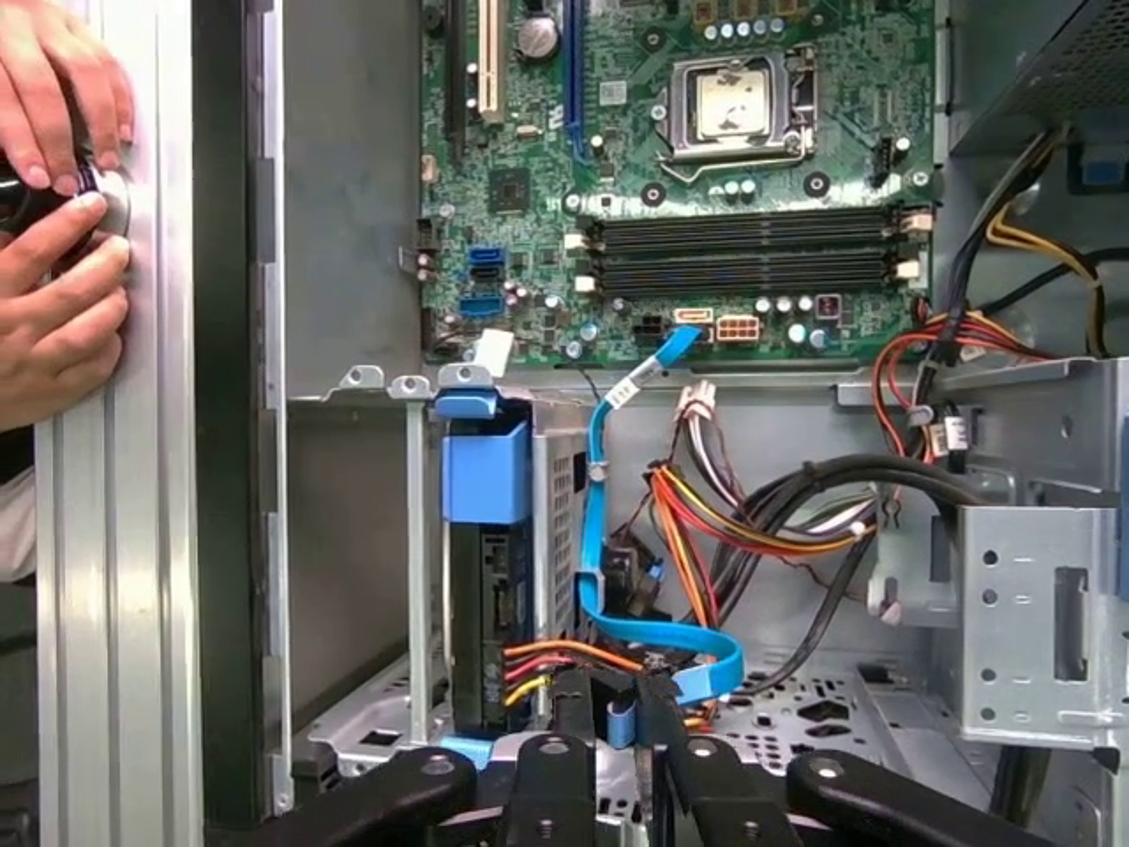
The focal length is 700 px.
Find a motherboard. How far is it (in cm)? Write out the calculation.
Pixel: (644, 166)
Endpoints: (422, 183), (934, 183)
Size in the image = 934 − 422 = 512 px
Physical size ≈ 24.8 cm
Distance = focal length × physical size ÷ size in the image = 700 × 24.8 ÷ 512 = 33.9 cm
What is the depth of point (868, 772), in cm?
10.6
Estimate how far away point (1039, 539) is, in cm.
17.5
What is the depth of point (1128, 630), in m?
0.172
